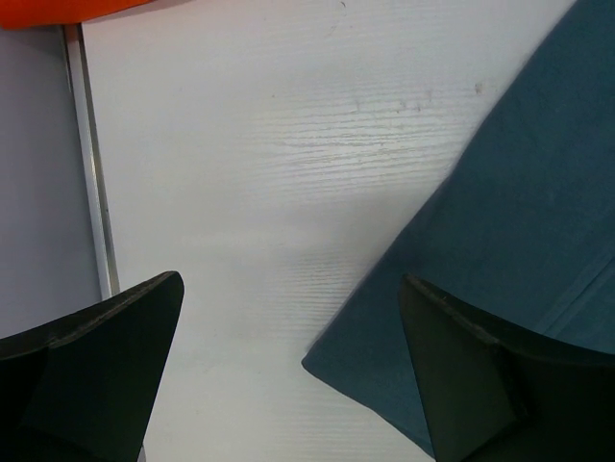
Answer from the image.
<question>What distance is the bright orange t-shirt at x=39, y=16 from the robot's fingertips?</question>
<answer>Distance is 27.7 centimeters.</answer>
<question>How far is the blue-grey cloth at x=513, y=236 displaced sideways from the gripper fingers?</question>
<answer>13.9 centimeters right.</answer>
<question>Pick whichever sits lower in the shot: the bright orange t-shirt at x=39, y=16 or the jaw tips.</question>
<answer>The jaw tips are lower in the shot.</answer>
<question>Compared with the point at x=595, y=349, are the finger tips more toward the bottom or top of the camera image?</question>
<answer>The finger tips are nearer the top of the camera image than the point at x=595, y=349.</answer>
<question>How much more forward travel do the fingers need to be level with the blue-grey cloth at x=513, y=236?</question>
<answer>Around 7.1 centimeters forward.</answer>
